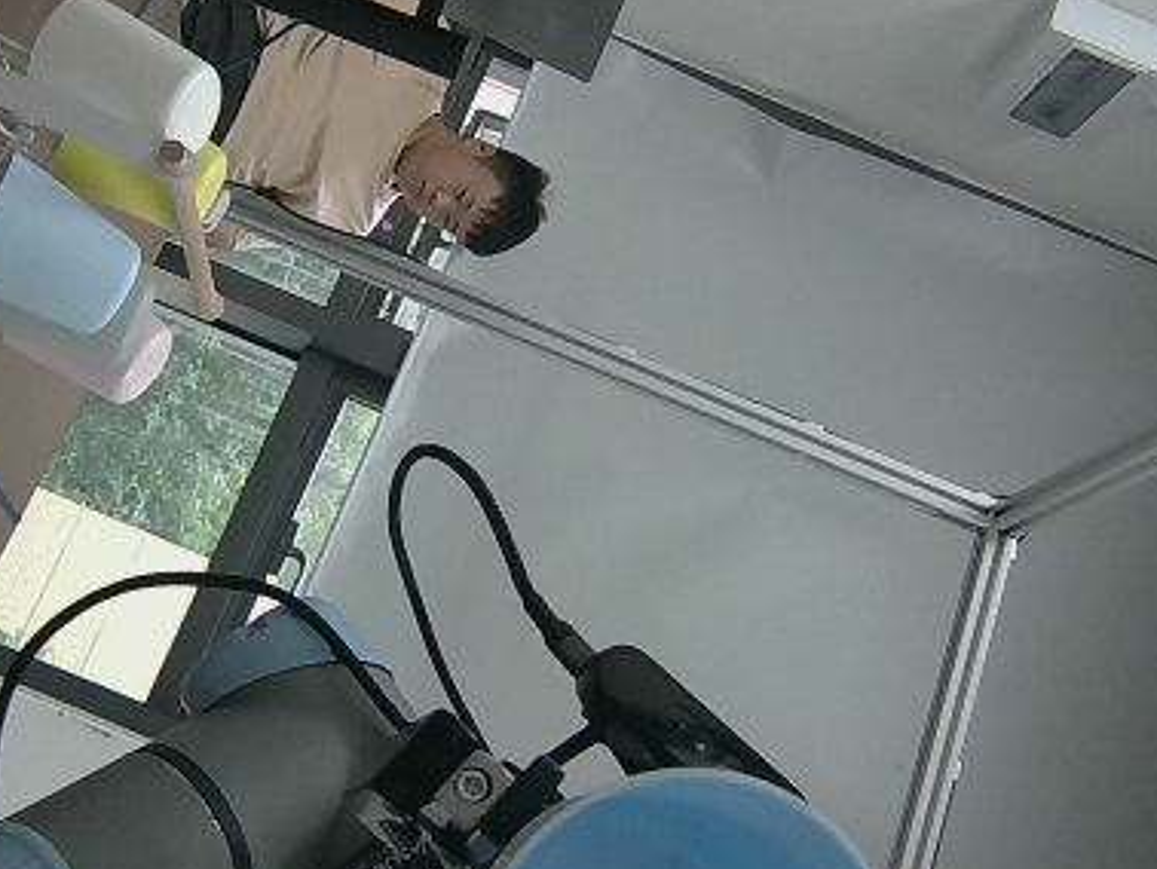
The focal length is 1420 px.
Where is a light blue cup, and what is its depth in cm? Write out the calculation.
Pixel: (38, 252)
Opposite edges: (19, 307), (84, 200)
Span in pixels = √((84 - 19)² + (307 - 200)²) = 125 px
Actual span ≈ 6.5 cm
Depth = focal length × actual span / span in pixels = 1420 × 6.5 / 125 = 73.8 cm
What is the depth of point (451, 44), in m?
1.254
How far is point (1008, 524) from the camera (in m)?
1.421
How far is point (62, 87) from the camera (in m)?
0.742
